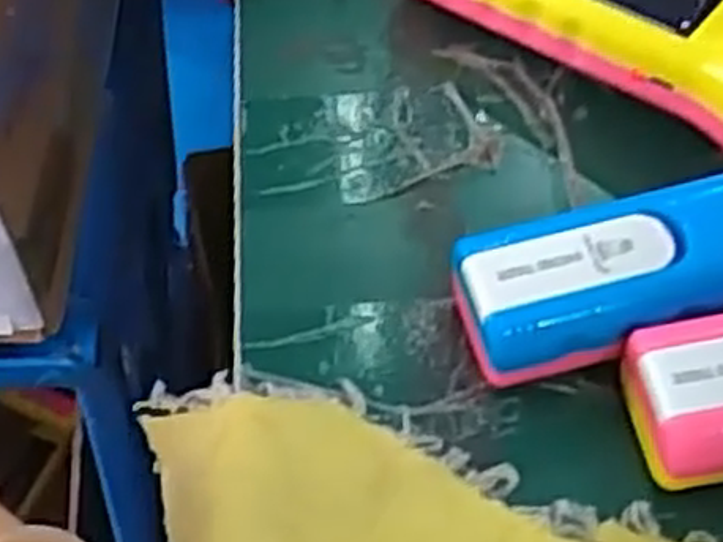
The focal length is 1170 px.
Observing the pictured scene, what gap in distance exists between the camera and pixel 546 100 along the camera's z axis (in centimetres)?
41.1

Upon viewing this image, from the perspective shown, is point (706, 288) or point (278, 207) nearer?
point (706, 288)

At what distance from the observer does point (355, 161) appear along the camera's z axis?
1.289 feet

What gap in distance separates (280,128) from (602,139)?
0.111m

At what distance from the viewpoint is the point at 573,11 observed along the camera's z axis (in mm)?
387

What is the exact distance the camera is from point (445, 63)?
0.421 meters

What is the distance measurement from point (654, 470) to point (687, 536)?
0.074 ft

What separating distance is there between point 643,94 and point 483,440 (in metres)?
0.134

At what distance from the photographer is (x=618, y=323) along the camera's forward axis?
328 mm

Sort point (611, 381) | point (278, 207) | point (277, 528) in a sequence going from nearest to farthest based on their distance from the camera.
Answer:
1. point (277, 528)
2. point (611, 381)
3. point (278, 207)

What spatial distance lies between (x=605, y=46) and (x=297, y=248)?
123 mm

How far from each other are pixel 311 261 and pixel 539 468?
97 mm

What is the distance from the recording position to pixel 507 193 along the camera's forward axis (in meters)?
0.386

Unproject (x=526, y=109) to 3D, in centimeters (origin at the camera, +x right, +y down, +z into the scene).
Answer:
(5.8, -5.6, 40.9)

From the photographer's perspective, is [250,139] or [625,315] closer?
[625,315]

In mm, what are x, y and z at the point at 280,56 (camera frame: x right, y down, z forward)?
(-30, -78, 423)

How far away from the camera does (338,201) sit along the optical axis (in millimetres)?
384

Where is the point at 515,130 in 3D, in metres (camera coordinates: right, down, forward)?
(0.053, -0.049, 0.403)

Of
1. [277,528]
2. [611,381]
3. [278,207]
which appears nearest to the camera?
[277,528]

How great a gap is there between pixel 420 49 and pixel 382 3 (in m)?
0.027

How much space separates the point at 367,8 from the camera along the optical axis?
43.6 centimetres

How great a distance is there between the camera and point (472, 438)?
0.334m

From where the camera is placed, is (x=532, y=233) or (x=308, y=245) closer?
(x=532, y=233)
